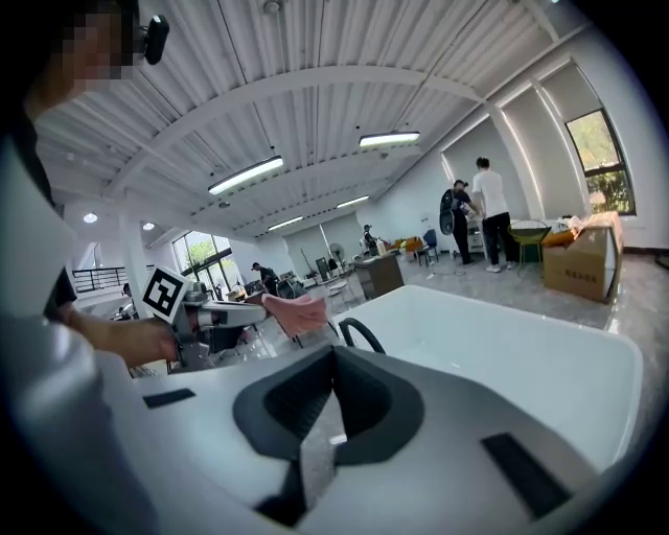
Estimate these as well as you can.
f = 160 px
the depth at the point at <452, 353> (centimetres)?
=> 83.8
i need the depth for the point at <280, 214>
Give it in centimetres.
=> 448.6
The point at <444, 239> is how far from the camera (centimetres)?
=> 387.9
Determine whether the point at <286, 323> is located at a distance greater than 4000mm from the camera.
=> no
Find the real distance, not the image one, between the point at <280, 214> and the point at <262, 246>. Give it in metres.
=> 1.112
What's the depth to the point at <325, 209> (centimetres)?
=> 470.3
